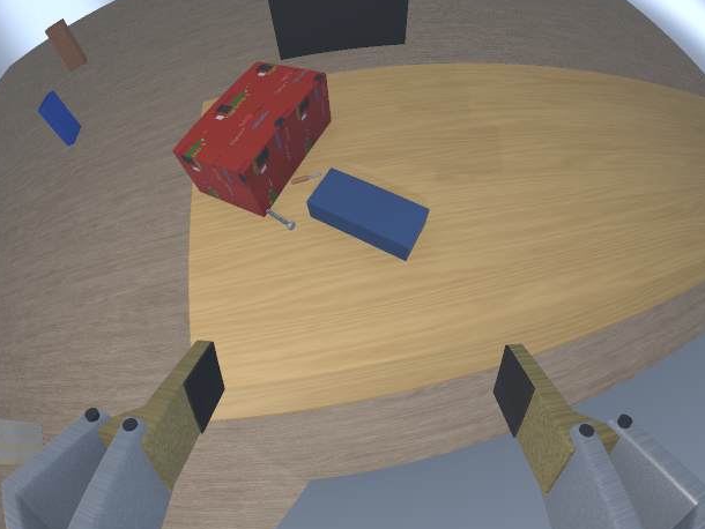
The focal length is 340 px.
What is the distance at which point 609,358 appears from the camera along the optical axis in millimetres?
933

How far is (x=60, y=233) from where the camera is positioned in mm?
1230

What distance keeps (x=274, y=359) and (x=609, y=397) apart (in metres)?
1.011

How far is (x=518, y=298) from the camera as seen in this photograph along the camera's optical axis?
37.8cm

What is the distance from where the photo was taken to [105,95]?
1.655 meters

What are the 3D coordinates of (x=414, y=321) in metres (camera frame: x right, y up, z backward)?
(0.069, -0.064, -0.373)

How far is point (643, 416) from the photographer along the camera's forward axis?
0.471 metres

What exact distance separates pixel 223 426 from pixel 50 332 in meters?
0.945

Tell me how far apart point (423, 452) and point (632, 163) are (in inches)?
35.53

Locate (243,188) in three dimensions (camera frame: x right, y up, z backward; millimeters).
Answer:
(-129, 90, -381)

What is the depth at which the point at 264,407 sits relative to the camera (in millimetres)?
340

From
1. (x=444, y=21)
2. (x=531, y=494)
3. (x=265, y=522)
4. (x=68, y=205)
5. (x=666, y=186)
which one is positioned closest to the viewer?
(x=531, y=494)

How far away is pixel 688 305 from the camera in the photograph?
977 millimetres

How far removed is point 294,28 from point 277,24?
0.286 ft

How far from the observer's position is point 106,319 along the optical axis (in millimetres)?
1058

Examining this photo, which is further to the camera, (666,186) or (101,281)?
(101,281)

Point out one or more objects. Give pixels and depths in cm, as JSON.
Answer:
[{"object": "box", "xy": [257, 135], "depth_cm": 36.7}, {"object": "bolt", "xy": [281, 220], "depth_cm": 42.1}, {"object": "block", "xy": [368, 213], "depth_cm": 38.8}, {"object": "plug", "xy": [304, 178], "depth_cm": 44.7}]
